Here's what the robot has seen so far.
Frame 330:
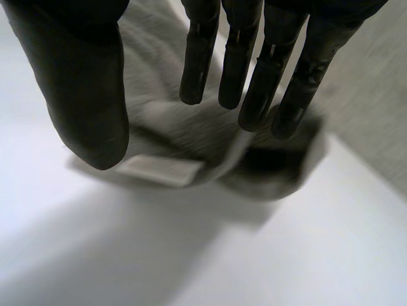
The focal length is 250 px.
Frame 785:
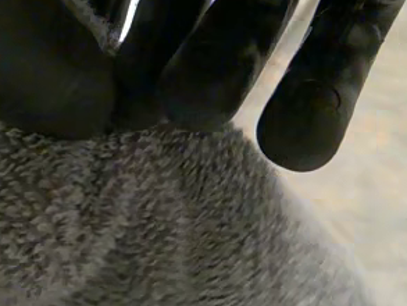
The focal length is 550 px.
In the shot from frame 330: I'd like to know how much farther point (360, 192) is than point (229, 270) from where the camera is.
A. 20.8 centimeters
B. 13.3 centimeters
A. 20.8 centimeters
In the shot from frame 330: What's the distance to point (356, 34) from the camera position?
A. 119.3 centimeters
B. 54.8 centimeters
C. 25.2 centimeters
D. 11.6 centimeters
B. 54.8 centimeters
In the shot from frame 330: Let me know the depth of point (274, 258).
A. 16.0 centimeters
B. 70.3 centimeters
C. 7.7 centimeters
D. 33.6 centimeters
D. 33.6 centimeters
